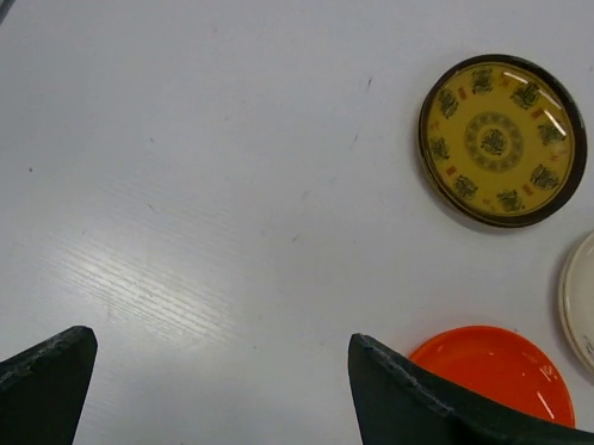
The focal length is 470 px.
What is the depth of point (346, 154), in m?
0.395
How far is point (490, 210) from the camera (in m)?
0.395
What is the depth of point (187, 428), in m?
0.349
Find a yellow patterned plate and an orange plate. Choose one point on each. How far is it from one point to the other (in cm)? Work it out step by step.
Yellow patterned plate: pixel (501, 129), depth ≈ 40.8 cm
Orange plate: pixel (490, 362), depth ≈ 37.9 cm
Gap across the image ≈ 20.1 cm
Depth gap = 40.8 - 37.9 = 2.9 cm
Distance = √(gap across the image² + depth gap²) = √(20.1² + 2.9²) = 20.3 cm
